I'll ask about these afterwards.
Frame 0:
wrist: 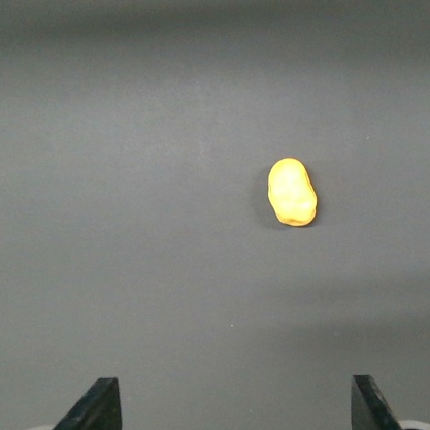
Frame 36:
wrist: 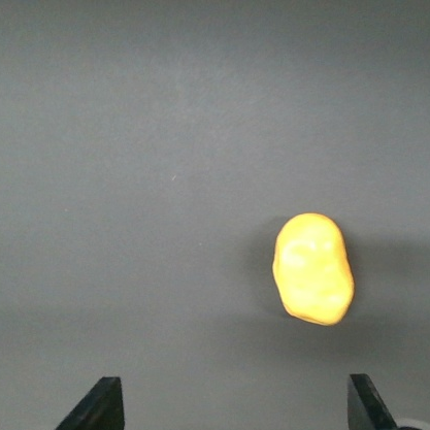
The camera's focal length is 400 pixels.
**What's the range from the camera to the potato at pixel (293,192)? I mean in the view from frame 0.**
Roughly 21.5 inches

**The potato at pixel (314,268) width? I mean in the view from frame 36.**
Roughly 2.5 inches

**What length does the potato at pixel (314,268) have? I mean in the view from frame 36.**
Roughly 3.7 inches

